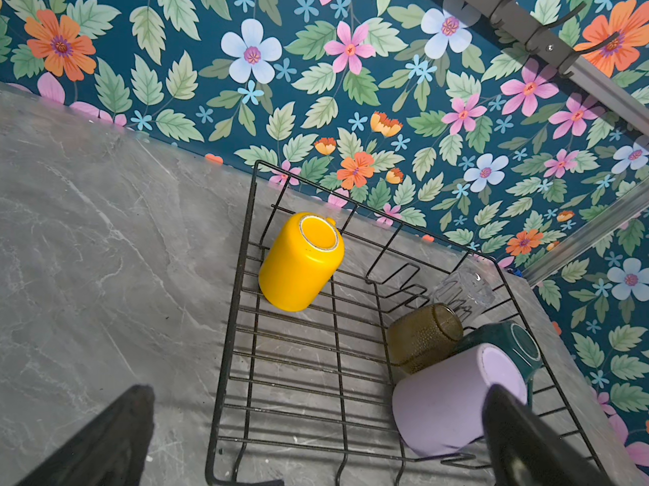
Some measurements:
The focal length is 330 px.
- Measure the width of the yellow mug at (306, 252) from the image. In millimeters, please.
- Around 75 mm across.
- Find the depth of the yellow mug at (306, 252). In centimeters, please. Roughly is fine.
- Depth: 37 cm.
